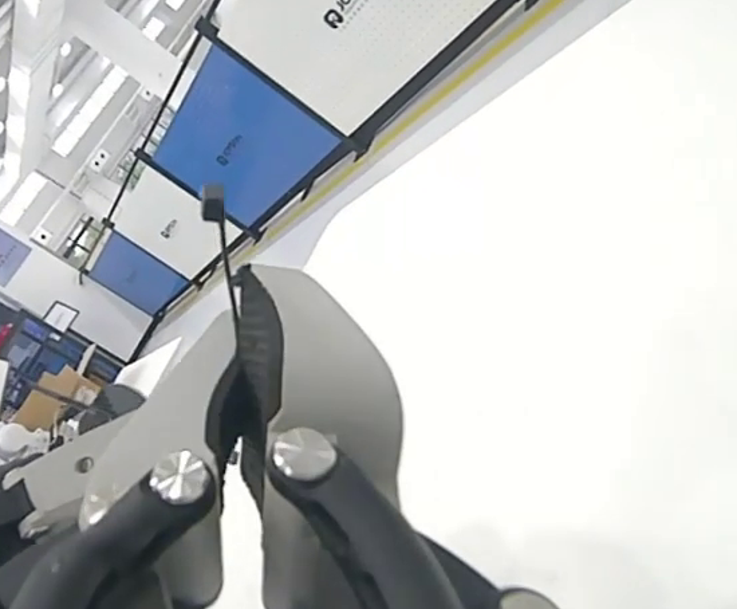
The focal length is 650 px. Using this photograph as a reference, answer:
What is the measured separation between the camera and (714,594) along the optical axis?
7.56 inches

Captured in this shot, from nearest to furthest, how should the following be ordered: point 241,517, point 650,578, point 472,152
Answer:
point 650,578
point 241,517
point 472,152

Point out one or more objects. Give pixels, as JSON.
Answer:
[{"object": "thin black plastic zip tie", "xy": [223, 228]}]

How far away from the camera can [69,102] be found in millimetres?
6369

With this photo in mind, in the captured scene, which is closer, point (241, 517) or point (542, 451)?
point (542, 451)

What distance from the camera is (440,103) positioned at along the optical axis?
274.3 centimetres

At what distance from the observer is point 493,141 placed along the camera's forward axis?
1.651 feet

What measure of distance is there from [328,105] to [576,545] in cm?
322.0

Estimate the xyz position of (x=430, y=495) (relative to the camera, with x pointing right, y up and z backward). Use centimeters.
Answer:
(2.9, -9.6, -31.2)

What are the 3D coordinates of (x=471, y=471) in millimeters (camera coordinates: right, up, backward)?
(46, -79, -300)

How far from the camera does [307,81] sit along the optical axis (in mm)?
3151

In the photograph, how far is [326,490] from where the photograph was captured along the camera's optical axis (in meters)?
0.08

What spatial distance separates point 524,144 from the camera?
1.501 feet

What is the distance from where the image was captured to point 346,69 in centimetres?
302.7

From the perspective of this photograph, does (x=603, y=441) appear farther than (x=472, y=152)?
No

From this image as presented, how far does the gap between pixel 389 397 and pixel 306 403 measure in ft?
0.04

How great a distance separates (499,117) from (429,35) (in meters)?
2.48

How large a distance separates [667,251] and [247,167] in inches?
147.85
